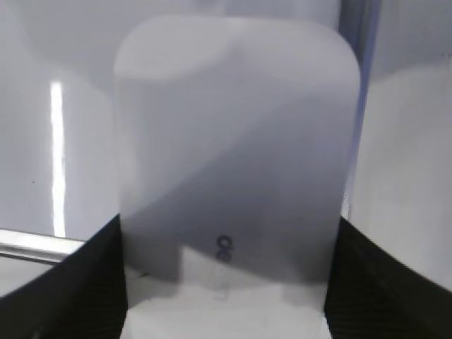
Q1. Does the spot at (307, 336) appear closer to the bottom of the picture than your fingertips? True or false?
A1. True

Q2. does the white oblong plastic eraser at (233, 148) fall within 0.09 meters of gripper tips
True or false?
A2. True

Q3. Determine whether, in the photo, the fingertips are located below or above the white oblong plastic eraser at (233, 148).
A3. Below

